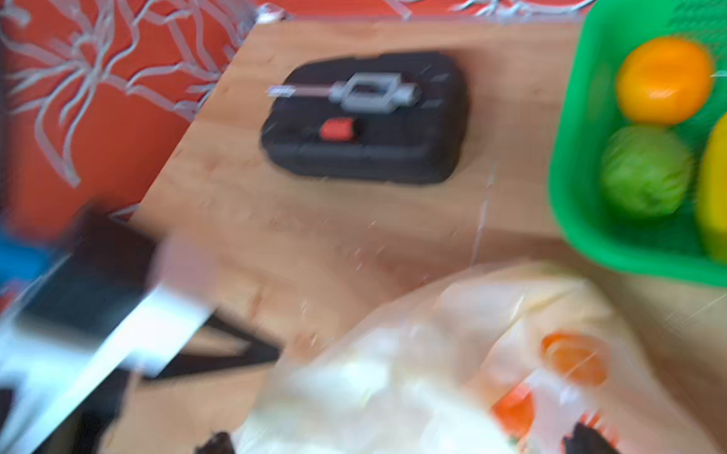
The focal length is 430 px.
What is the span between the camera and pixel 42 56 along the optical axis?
2.032ft

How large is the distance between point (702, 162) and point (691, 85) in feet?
0.20

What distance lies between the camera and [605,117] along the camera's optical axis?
1.143 ft

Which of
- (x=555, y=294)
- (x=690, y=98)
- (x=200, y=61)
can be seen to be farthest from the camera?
(x=200, y=61)

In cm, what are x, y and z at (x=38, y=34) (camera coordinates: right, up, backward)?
(-43.2, 24.5, -61.1)

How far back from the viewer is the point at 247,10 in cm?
80.8

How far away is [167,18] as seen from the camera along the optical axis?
0.73 metres

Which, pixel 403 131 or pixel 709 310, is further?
pixel 403 131

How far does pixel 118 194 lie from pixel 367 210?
46.8cm

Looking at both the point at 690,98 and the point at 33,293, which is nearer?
the point at 33,293

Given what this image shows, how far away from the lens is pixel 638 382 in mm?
244

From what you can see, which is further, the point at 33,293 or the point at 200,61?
the point at 200,61

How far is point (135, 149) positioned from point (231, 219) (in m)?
0.26

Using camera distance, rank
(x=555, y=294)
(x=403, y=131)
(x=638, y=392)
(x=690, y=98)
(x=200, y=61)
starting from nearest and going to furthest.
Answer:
1. (x=638, y=392)
2. (x=555, y=294)
3. (x=690, y=98)
4. (x=403, y=131)
5. (x=200, y=61)

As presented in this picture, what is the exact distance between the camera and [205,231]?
61.6 centimetres

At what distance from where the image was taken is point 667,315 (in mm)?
316

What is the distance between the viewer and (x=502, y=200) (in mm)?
423

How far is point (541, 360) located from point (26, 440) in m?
0.24

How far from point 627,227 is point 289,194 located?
0.40m

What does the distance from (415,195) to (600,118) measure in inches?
8.01

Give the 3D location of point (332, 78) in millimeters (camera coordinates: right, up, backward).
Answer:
(-35, 168, -512)

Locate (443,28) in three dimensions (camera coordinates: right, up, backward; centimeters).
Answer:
(11.3, 25.7, -56.9)

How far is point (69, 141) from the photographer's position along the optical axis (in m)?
0.67
